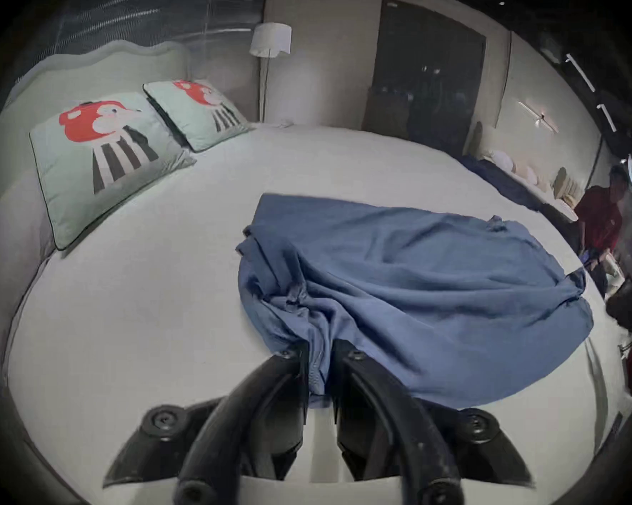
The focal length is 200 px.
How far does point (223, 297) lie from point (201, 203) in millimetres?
204

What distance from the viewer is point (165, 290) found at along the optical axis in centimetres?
16.9

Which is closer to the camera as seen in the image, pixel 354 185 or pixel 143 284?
pixel 143 284

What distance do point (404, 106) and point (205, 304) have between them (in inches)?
74.92

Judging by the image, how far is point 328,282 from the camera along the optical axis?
0.171 metres

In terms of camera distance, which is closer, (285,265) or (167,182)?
(285,265)

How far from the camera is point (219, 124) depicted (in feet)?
2.036

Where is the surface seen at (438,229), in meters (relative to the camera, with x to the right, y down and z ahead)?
(0.174, -0.034, 0.255)

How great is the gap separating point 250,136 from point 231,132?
85mm

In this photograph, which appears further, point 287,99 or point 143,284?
point 287,99

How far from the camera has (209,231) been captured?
242 mm

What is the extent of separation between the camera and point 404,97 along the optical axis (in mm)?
1272

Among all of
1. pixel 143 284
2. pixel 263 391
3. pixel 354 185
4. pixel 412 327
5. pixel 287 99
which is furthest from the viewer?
pixel 287 99

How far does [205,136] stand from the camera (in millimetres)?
572

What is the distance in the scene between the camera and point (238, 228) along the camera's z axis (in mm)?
248

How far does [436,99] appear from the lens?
1798 millimetres

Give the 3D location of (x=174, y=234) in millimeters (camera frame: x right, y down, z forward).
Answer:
(-193, -26, 234)

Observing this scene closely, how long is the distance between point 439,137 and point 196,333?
3.121m

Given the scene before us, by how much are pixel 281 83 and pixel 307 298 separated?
2704 mm

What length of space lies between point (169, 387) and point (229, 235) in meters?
0.180

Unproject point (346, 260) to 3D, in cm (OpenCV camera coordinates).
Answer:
(3.0, 0.8, 19.7)

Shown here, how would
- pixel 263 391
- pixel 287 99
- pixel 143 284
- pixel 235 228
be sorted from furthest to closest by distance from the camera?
pixel 287 99
pixel 235 228
pixel 143 284
pixel 263 391

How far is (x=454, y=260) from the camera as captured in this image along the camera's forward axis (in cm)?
20.9
